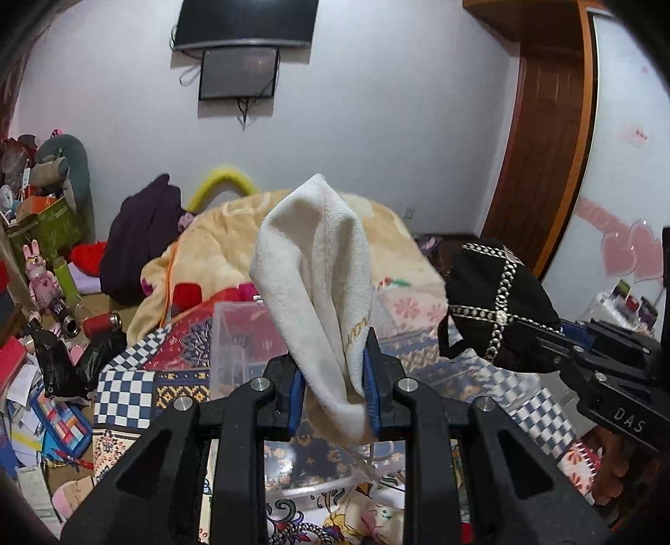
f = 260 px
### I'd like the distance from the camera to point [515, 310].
0.125 meters

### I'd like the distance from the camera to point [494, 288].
0.136 meters

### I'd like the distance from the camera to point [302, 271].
0.103 meters

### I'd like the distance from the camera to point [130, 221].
0.580 meters

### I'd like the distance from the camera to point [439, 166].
1.693 meters

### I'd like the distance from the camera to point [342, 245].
0.104 meters

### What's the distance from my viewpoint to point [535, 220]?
1.528 meters

